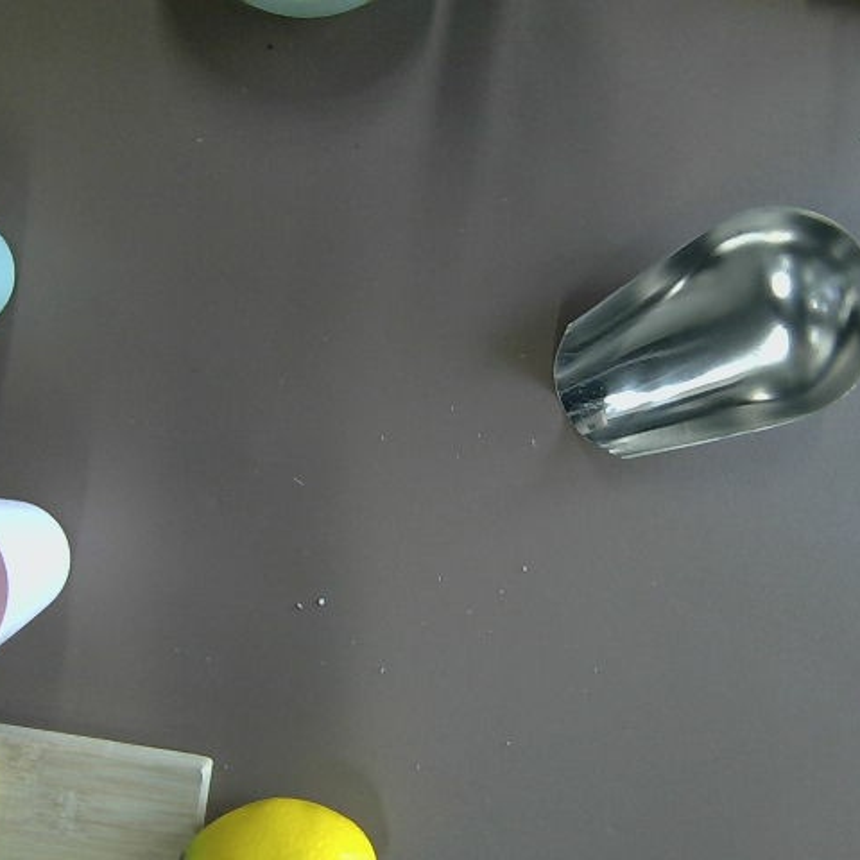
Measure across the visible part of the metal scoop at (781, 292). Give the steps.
Real size: about 9.6 cm
Edges: (738, 215), (840, 399)
Apparent size = sqrt((840 - 738)^2 + (399 - 215)^2) = 210 px
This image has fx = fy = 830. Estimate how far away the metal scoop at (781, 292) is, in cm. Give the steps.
Distance = focal length * real size / apparent size = 830 * 9.6 / 210 = 37.9 cm
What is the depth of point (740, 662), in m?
0.417
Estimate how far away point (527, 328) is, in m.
0.415
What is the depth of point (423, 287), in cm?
41.4
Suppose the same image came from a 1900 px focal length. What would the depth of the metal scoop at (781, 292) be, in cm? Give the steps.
Distance = focal length * real size / apparent size = 1900 * 9.6 / 210 = 86.9 cm
